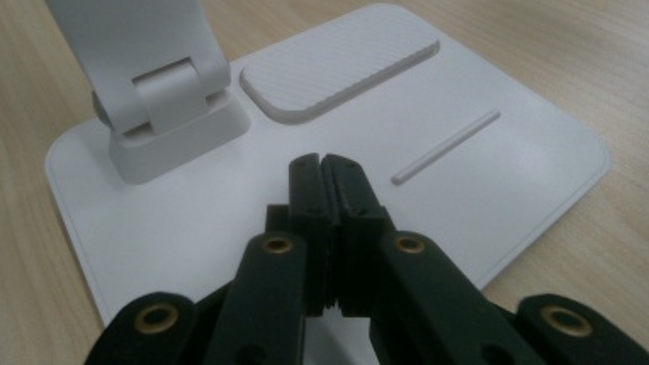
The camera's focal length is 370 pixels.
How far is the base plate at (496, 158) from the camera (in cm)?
12.5
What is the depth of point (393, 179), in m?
0.119
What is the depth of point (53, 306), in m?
0.110
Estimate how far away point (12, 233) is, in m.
0.126
